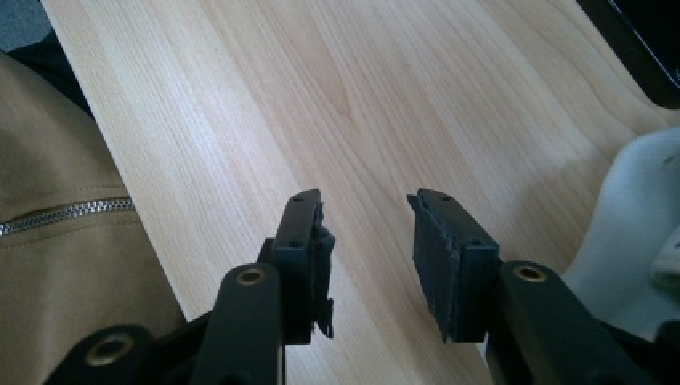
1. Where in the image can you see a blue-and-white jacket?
I don't see any blue-and-white jacket in this image.
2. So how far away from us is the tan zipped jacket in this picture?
About 0.180 metres.
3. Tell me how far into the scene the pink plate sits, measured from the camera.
I can't tell, because I don't see any pink plate.
